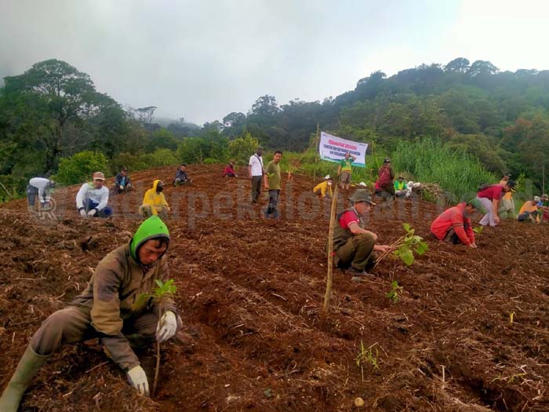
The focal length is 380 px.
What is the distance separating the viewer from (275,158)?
7.11 meters

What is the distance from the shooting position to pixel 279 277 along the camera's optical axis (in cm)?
414

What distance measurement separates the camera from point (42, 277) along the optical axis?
366 centimetres

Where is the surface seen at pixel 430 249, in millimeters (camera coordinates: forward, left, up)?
(5738, -2366, -656)

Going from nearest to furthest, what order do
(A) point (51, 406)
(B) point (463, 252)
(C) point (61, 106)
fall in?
(A) point (51, 406) → (B) point (463, 252) → (C) point (61, 106)

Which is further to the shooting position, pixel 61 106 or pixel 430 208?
pixel 61 106

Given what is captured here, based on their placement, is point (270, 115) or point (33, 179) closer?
point (33, 179)

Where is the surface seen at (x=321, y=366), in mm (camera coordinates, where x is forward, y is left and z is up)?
(2557, -316, -1083)

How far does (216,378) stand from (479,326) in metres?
2.36

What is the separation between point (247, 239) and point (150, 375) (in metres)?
3.32

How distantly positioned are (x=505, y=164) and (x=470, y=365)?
21.9 metres

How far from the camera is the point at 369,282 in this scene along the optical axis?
13.6 ft

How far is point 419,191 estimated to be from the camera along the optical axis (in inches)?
543

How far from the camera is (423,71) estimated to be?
45781 mm

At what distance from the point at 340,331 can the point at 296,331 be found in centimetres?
39

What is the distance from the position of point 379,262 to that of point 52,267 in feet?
12.3

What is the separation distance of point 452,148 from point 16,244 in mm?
18680

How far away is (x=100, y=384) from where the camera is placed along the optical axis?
2184mm

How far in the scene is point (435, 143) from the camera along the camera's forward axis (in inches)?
744

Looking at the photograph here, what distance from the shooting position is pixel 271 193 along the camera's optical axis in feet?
24.2

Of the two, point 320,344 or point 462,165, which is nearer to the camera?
point 320,344

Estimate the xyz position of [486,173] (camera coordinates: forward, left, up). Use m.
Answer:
(14.72, -8.27, 1.25)

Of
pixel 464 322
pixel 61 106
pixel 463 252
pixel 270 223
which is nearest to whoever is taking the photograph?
pixel 464 322
